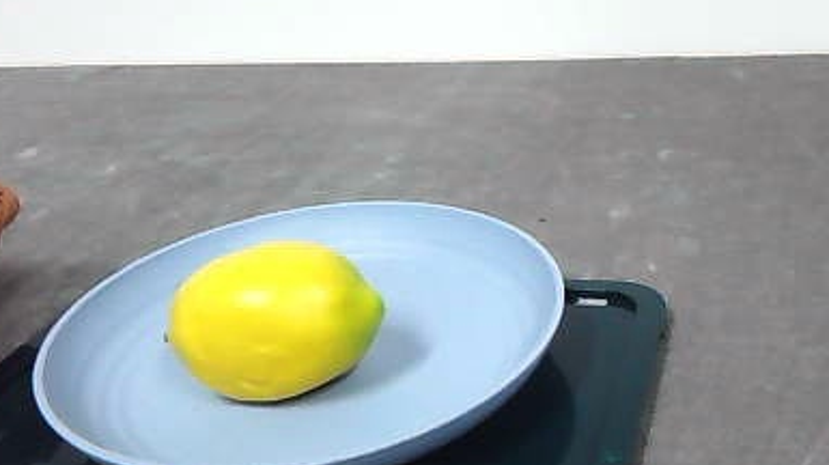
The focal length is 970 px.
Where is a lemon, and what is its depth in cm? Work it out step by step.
Pixel: (274, 319)
Endpoints: (177, 353), (373, 288)
Apparent size = sqrt((373 - 177)^2 + (353 - 288)^2) = 206 px
Actual size: about 7.3 cm
Distance from the camera = focal length * actual size / apparent size = 970 * 7.3 / 206 = 34.4 cm
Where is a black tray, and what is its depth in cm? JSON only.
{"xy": [595, 425], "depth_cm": 34.7}
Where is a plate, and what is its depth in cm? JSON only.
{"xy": [455, 328], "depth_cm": 39.7}
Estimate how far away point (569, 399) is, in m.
0.361
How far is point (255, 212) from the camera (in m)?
0.542
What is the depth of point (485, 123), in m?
0.632
